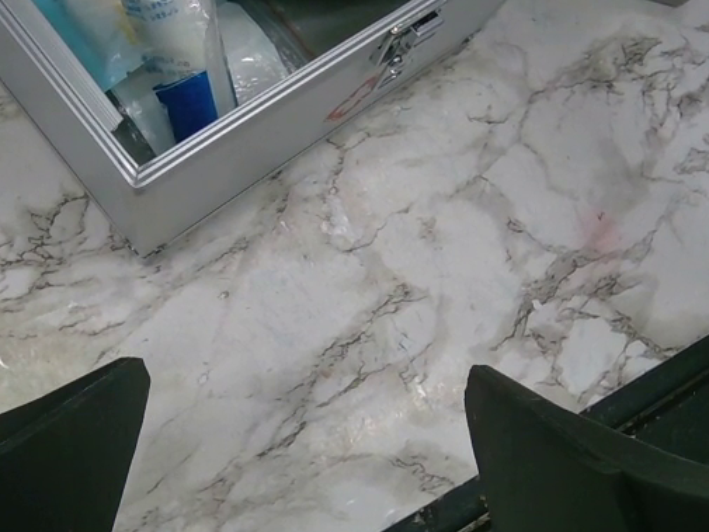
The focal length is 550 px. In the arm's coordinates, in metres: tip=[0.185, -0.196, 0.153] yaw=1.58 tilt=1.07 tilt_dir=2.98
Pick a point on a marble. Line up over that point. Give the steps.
Marble: pixel (546, 212)
Spot straight below the gripper: (231, 391)
Gap right in the image ≈ 0.199 m
Gap up in the image ≈ 0.114 m
Image right, in the arm's axes = (cos(yaw), sin(yaw)) = (cos(1.58), sin(1.58)) = (-0.009, 1.000)
Image up, in the arm's axes = (-sin(yaw), cos(yaw)) = (-1.000, -0.009)
Move = gap right × image right + gap up × image up = 0.199 × (-0.009, 1.000) + 0.114 × (-1.000, -0.009) = (-0.116, 0.198) m
New position = tip + move = (0.185, -0.196) + (-0.116, 0.198) = (0.069, 0.002) m
Distance to move = √((-0.116)² + 0.198²) = 0.229 m
Already lined up (within 0.02 m)? 0.229 ≥ 0.02, so no
